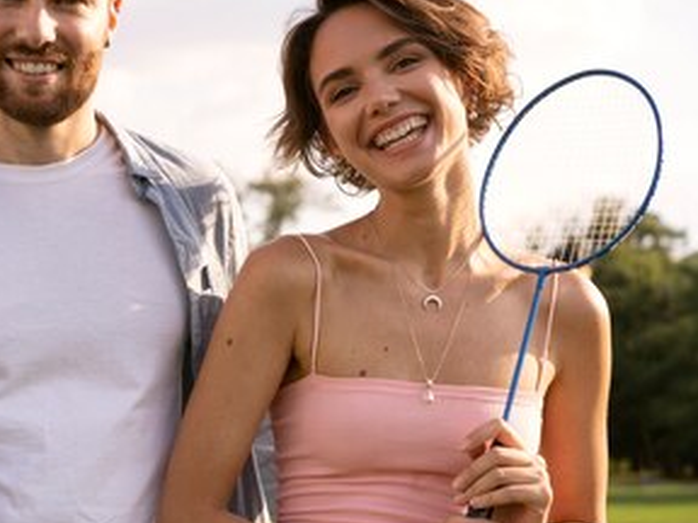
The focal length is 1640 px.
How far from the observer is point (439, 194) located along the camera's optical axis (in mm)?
3484

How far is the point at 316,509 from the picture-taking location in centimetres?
332

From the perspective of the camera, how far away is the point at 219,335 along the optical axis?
3.34 m

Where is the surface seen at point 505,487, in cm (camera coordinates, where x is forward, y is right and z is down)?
(309, 29, 42)

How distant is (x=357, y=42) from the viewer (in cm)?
340

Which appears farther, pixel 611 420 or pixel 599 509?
pixel 611 420

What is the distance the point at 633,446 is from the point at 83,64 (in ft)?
210

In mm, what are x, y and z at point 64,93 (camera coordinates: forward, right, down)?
(3606, -630, -374)

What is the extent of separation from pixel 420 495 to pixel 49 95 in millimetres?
1196

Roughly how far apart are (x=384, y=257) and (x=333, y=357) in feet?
0.86

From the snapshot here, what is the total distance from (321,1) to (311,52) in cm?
12

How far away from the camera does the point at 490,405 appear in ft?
10.9

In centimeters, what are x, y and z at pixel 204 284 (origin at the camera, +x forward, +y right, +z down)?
(376, -33, 5)

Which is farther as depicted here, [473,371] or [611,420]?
[611,420]

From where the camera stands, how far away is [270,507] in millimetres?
3983

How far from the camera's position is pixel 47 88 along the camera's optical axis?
359 cm

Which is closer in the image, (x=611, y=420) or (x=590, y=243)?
(x=590, y=243)

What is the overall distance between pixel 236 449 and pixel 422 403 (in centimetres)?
39

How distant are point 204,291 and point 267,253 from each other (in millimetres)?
436

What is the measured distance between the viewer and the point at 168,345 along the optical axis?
3619mm

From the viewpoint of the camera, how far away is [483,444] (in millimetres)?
3146
